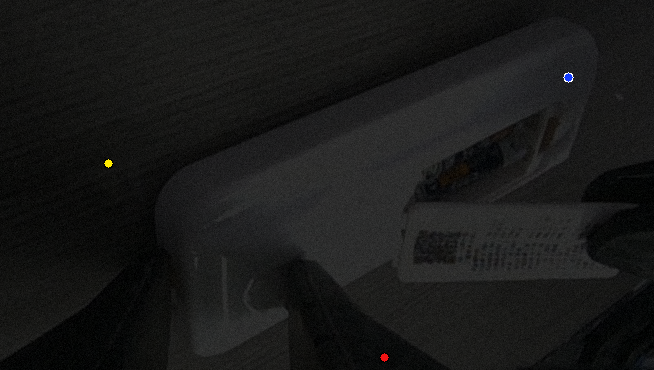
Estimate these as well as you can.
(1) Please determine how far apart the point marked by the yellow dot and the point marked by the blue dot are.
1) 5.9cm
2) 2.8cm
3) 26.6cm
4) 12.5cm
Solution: 4)
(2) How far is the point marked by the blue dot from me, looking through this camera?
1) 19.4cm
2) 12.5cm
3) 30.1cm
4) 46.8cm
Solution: 1)
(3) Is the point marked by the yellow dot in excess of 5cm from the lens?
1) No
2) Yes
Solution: 2)
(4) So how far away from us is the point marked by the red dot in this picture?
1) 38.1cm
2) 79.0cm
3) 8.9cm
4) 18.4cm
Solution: 3)
